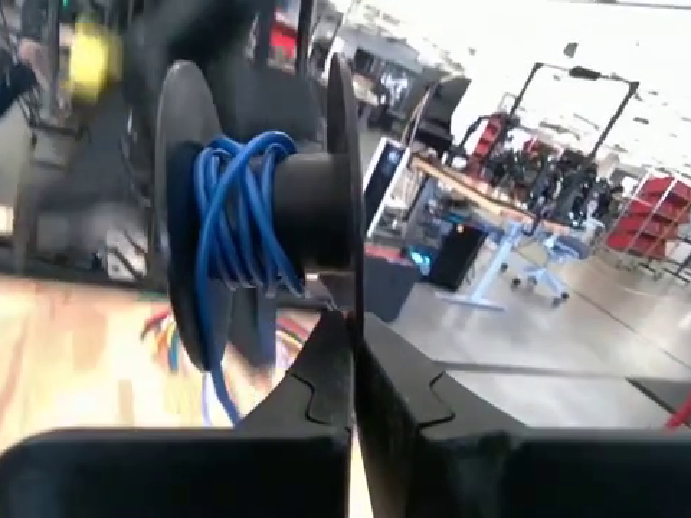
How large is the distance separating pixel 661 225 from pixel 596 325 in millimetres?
1878

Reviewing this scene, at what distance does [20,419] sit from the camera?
368mm

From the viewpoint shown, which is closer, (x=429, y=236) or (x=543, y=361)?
(x=543, y=361)

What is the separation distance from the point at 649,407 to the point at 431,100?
104.63 inches

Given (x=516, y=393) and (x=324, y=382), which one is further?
(x=516, y=393)

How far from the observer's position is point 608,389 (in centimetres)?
315.2

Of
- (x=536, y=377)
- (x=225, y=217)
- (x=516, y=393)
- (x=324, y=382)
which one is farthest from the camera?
(x=536, y=377)

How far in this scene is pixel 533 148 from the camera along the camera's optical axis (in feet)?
12.256

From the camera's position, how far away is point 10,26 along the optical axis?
1758 millimetres

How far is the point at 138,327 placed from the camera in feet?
1.758

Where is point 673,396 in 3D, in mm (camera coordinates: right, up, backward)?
(2284, -965, -3451)

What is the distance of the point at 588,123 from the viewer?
3791mm

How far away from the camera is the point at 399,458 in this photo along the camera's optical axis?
0.219 ft

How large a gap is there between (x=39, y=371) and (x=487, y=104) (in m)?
4.057

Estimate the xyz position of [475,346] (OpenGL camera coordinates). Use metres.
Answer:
(0.794, -0.537, -2.948)

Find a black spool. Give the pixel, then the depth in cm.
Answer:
(318, 205), 10.9 cm

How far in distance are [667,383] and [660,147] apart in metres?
2.601

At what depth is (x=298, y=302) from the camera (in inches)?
28.73
